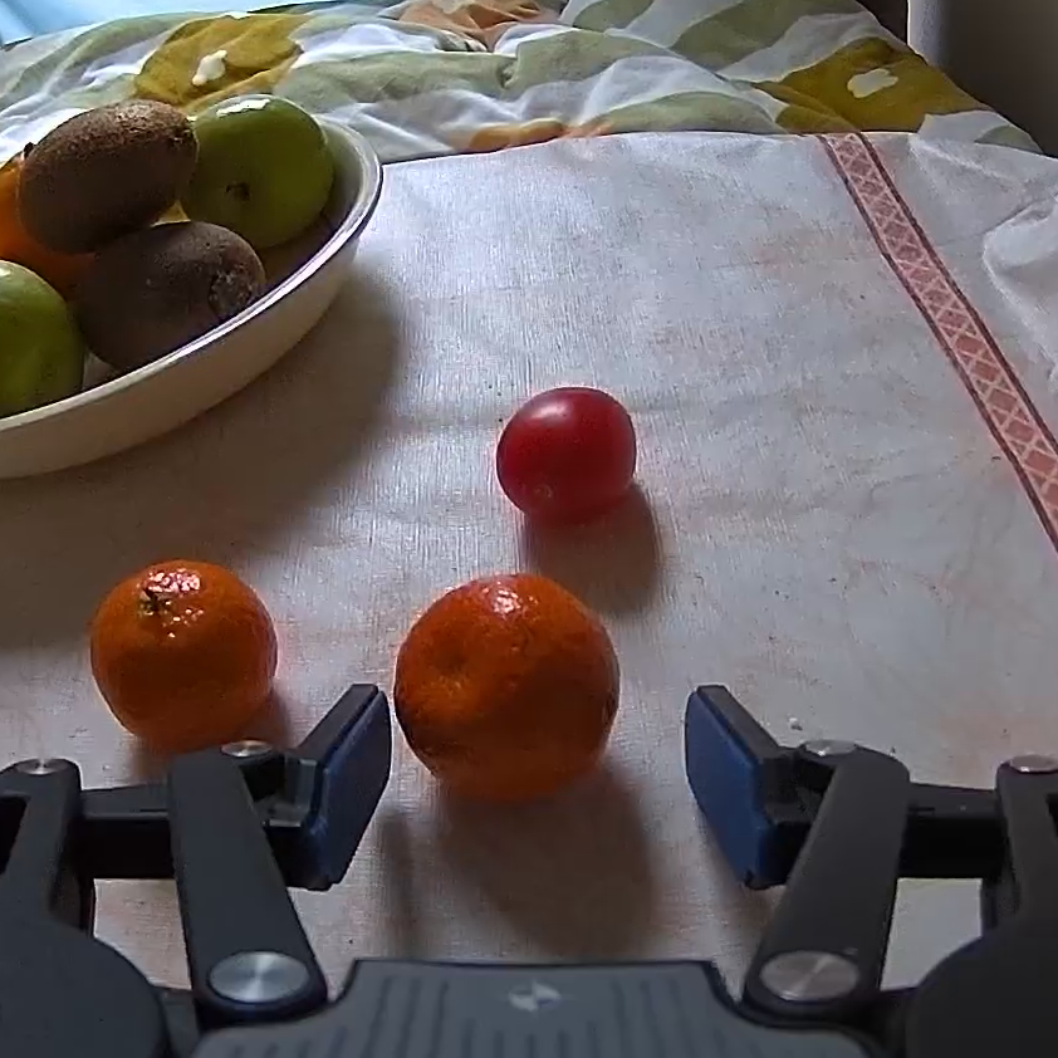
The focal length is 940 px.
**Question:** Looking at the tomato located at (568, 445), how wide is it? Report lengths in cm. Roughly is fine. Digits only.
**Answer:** 3

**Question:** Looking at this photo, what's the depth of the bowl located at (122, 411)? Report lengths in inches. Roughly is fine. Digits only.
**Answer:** 9

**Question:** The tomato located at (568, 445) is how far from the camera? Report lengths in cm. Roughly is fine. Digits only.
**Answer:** 20

